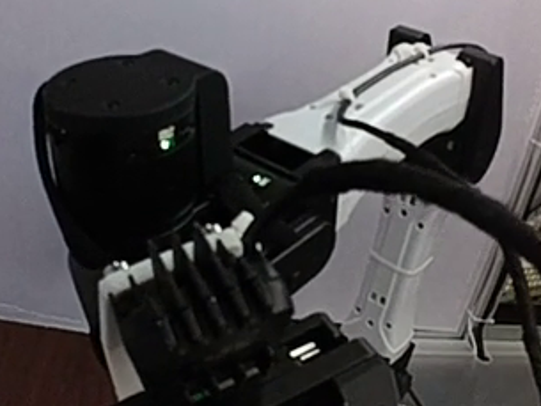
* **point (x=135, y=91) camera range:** 0.21 meters
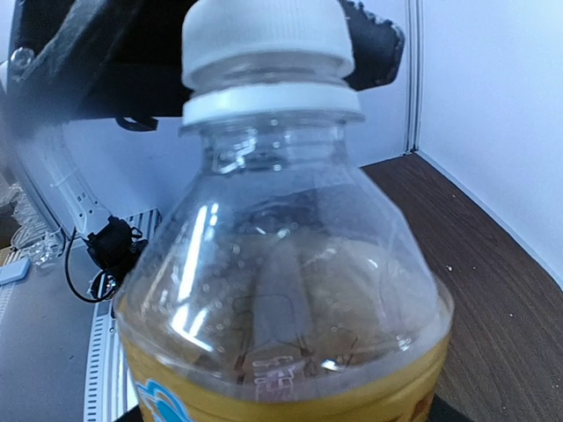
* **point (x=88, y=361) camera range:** 0.40 meters
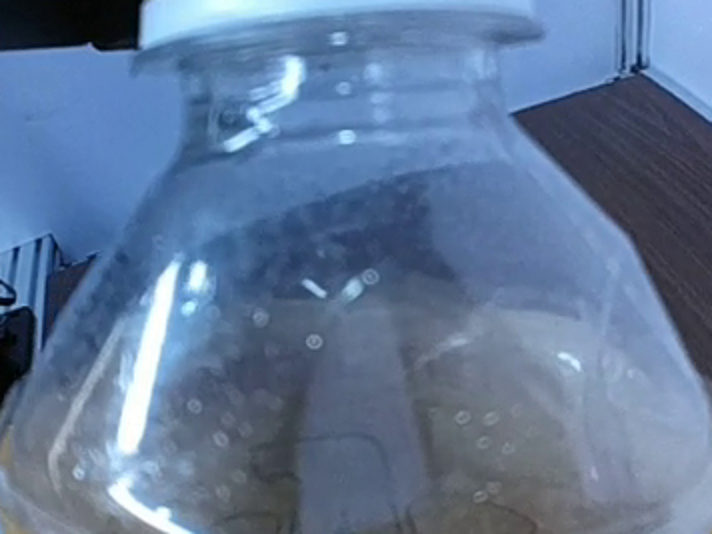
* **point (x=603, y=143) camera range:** 0.64 meters
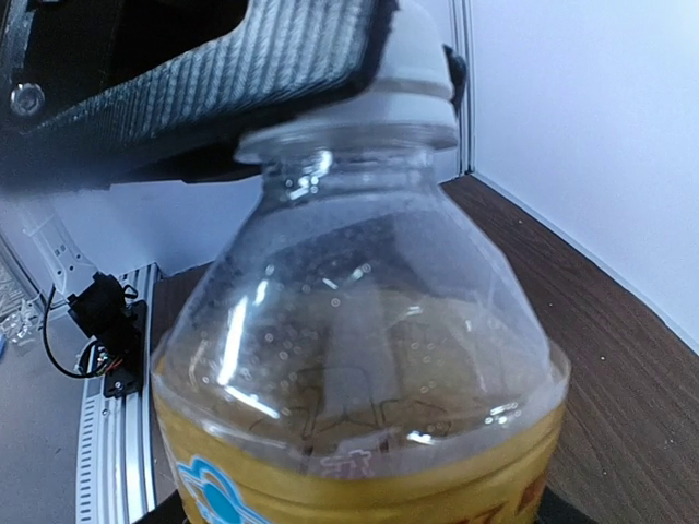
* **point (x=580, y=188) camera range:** 0.53 meters
